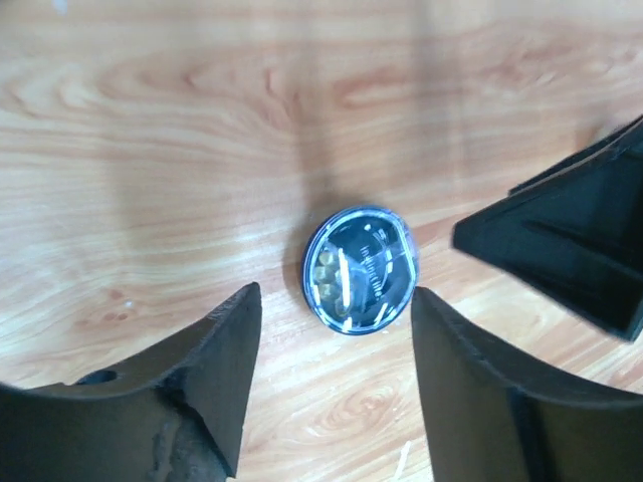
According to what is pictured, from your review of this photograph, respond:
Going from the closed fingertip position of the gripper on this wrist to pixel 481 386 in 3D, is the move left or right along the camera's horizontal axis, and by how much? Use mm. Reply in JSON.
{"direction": "right", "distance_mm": 24}

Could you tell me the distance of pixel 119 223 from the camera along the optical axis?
0.682 ft

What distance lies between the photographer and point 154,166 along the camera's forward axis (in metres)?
0.211

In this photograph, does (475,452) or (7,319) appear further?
(7,319)

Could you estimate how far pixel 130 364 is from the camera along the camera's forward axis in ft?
0.277

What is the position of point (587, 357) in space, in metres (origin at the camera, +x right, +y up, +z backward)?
(0.241, -0.106, -0.380)

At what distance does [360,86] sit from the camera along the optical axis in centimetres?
25.3

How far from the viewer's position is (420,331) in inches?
5.11

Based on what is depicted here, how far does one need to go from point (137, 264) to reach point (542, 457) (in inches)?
7.76

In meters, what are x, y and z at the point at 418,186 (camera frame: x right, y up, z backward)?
(0.063, 0.035, -0.278)

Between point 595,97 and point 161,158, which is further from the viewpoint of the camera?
point 595,97

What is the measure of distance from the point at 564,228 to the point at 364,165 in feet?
0.421

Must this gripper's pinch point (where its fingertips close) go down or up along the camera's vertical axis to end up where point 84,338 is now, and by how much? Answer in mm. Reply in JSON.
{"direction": "down", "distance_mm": 27}

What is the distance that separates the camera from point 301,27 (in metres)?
0.234

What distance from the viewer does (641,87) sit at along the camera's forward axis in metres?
0.369

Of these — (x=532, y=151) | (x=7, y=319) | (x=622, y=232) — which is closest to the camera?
(x=622, y=232)

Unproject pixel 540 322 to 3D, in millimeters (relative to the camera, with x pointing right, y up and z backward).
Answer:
(179, -67, -346)

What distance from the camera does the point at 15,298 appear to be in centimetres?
19.4

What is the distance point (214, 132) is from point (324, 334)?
0.429 ft

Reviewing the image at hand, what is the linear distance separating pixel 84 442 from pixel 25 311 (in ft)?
0.584

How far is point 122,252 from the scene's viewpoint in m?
0.210

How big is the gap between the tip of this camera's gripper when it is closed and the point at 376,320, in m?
0.111

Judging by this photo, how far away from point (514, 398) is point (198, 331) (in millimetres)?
69

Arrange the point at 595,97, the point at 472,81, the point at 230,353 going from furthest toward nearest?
1. the point at 595,97
2. the point at 472,81
3. the point at 230,353

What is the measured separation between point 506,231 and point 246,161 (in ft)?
0.437

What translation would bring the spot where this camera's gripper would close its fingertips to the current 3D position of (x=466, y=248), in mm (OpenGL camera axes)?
(58, 16, -38)

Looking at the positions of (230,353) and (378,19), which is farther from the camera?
(378,19)
